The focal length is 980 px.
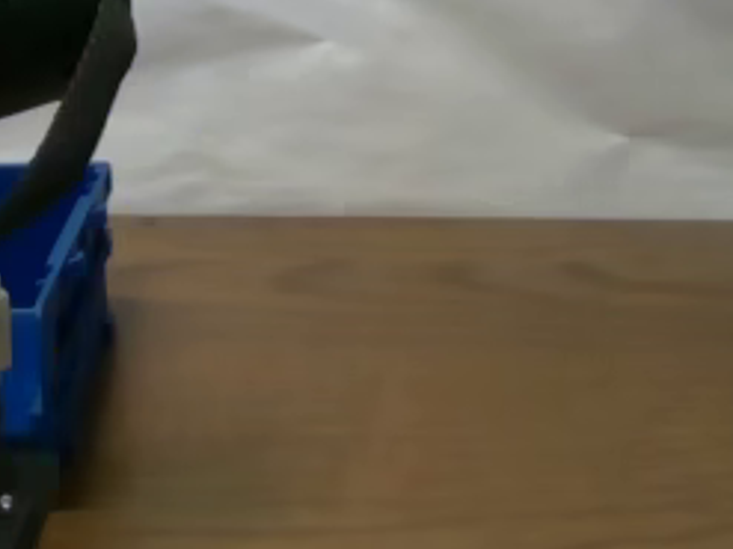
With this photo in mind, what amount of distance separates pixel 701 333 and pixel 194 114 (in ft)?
0.988

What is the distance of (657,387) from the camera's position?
458 mm

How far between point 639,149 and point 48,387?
395mm

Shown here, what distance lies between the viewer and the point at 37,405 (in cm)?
33.8

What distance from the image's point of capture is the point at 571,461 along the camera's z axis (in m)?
0.403

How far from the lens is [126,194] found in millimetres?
593

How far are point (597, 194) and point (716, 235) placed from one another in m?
0.073

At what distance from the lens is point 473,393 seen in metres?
0.444

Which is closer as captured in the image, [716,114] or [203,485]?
[203,485]

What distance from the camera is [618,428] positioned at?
1.400ft

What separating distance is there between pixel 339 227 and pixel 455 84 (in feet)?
0.350

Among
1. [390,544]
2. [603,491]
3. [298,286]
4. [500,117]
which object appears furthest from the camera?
[500,117]

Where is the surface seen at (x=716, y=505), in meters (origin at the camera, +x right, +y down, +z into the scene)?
(0.132, 0.089, 0.384)

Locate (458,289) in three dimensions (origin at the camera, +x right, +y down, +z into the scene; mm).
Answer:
(48, 9, 536)

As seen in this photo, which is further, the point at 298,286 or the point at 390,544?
the point at 298,286

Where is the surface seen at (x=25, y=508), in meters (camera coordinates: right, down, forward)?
(-0.076, 0.052, 0.206)

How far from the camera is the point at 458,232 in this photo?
0.599 metres

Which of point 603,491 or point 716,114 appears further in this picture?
point 716,114

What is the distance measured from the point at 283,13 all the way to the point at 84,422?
0.263 m

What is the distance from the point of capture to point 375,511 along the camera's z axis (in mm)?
368

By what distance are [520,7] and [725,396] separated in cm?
23.9

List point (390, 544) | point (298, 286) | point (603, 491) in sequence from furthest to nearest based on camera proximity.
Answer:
1. point (298, 286)
2. point (603, 491)
3. point (390, 544)

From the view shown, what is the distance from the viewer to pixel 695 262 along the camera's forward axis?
0.580 meters
